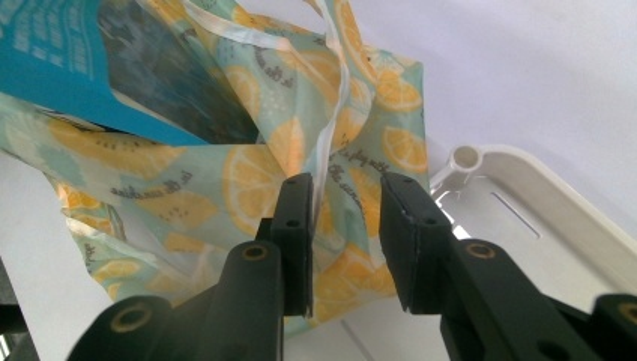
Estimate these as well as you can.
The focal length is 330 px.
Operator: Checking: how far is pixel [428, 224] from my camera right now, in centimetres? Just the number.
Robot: 7.5
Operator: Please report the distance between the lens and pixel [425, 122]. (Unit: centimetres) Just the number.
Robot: 22.1
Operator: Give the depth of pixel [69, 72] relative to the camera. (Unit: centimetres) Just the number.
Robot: 9.2
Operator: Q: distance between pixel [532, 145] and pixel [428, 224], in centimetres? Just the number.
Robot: 16.9
